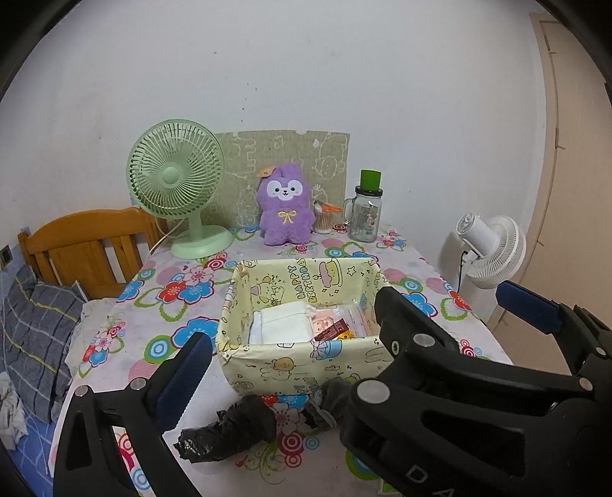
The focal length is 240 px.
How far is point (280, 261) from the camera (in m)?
0.326
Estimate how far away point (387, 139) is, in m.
0.616
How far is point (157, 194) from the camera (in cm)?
39.1
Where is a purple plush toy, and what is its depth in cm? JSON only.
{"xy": [283, 194], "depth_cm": 56.9}
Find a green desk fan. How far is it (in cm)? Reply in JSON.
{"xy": [175, 164], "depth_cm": 37.0}
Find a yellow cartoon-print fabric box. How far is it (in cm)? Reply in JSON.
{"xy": [272, 368], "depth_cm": 20.7}
